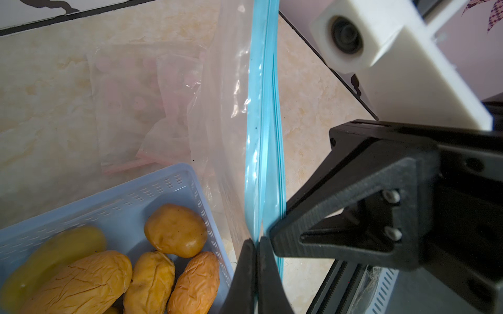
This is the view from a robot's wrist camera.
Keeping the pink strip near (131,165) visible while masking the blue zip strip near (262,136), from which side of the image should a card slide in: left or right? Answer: right
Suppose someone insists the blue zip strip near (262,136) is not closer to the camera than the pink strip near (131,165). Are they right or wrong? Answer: wrong
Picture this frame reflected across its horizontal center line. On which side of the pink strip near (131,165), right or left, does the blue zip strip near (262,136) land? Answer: right
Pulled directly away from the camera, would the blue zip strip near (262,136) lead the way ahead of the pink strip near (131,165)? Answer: no
